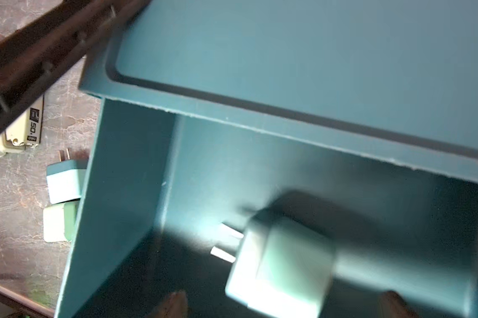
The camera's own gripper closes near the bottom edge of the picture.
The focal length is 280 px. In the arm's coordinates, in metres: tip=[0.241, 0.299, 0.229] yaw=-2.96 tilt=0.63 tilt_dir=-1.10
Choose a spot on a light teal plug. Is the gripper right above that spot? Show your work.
Light teal plug: at (281, 269)
Going straight down, the gripper lands at: (295, 277)
Error right in the image ≈ -0.007 m
Error up in the image ≈ 0.003 m
Image right, in the arm's axes = (cos(yaw), sin(yaw)) = (cos(-2.96), sin(-2.96)) = (-0.984, -0.181)
Image up, in the arm's axes = (-sin(yaw), cos(yaw)) = (0.181, -0.984)
Move = error right · image right + error up · image up = -0.007 · (-0.984, -0.181) + 0.003 · (0.181, -0.984) = (0.007, -0.002) m
Goal = tip + move = (0.241, 0.299) + (0.007, -0.002) = (0.248, 0.297) m
Distance to move = √(0.007² + (-0.002)²) = 0.007 m
Lined up (within 0.02 m)? 0.007 < 0.02, so yes
